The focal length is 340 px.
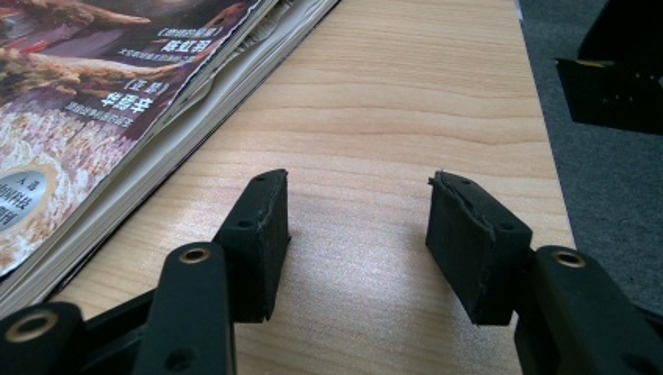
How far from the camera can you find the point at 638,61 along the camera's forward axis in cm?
102.4

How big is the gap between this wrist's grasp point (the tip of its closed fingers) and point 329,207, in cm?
1.0

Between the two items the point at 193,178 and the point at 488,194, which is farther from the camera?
the point at 193,178

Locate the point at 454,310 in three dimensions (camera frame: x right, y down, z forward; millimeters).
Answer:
(36, 36, 98)

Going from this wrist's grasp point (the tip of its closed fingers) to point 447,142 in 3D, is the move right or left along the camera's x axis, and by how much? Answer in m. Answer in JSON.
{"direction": "right", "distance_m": 0.037}

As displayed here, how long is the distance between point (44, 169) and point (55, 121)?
0.077 feet

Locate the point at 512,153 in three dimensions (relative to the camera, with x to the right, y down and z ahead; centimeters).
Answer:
(7.0, -1.3, 13.0)

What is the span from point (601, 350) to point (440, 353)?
0.168 ft

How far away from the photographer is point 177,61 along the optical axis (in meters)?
0.134

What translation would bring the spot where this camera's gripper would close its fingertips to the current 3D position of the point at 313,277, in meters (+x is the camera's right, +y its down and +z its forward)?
(-0.014, 0.021, -0.010)

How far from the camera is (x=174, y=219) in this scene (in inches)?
4.46

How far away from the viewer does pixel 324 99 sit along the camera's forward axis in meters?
0.146

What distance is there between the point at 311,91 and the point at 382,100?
31 mm

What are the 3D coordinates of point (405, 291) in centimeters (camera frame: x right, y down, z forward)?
(2.2, 3.1, 10.1)

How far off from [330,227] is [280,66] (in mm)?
87

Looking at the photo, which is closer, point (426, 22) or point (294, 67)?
point (294, 67)

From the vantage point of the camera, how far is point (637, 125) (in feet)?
3.249

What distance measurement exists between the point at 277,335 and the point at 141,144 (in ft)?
0.253

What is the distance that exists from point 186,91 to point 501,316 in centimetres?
12.0

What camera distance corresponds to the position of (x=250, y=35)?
143 mm

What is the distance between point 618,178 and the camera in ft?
2.985

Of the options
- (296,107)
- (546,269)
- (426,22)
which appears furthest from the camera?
(426,22)

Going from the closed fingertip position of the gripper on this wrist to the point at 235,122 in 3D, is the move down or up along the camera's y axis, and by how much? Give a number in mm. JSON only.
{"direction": "up", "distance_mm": 33}

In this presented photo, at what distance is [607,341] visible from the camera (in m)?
0.047

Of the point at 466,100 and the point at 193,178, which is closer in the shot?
the point at 193,178

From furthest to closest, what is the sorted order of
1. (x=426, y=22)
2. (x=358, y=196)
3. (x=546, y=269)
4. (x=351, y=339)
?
(x=426, y=22)
(x=358, y=196)
(x=351, y=339)
(x=546, y=269)

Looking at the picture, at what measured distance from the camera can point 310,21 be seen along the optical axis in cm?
17.0
